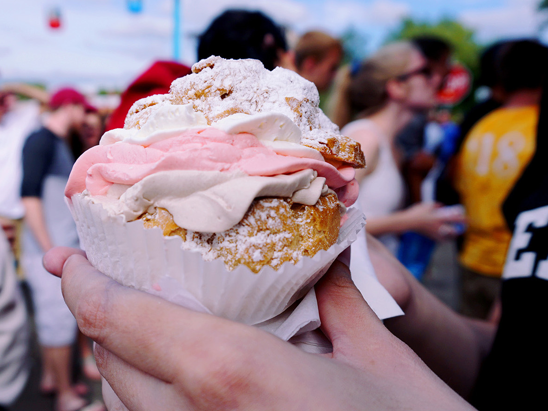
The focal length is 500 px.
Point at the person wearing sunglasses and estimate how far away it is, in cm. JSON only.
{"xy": [377, 135], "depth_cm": 172.7}
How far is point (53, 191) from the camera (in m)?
2.167
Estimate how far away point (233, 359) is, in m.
0.535
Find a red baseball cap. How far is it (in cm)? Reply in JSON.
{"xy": [70, 99], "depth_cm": 237.6}
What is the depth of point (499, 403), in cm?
88.2
